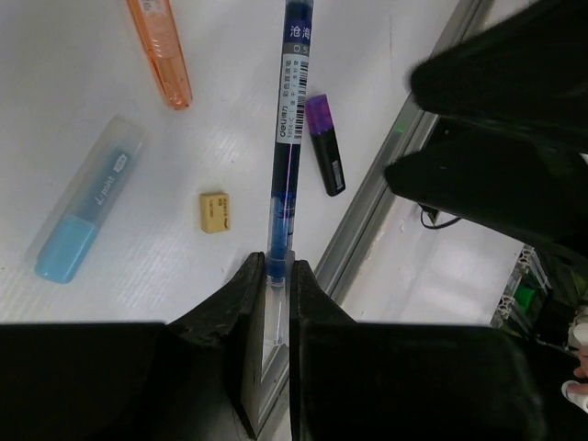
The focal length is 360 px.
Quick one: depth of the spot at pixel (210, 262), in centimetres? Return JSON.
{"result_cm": 32.7}
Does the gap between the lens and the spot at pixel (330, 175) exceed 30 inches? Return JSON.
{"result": false}
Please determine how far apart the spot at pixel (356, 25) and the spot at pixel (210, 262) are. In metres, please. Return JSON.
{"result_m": 0.283}
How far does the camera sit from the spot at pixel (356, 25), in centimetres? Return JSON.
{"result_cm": 37.3}
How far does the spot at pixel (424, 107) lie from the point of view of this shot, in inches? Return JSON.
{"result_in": 3.7}
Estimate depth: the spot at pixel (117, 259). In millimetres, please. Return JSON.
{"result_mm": 275}
